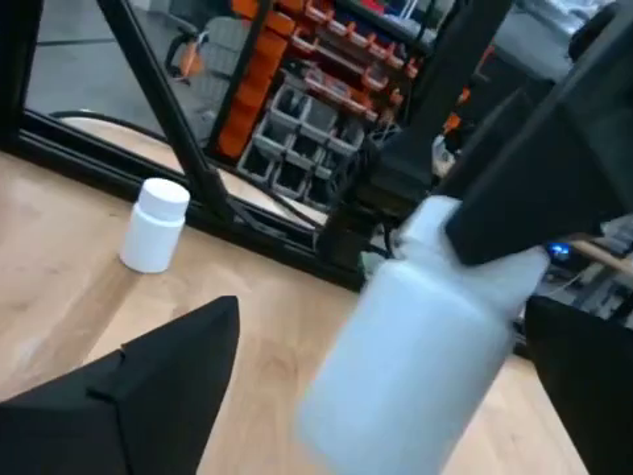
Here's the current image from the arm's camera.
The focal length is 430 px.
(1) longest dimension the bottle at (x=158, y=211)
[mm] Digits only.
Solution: 77
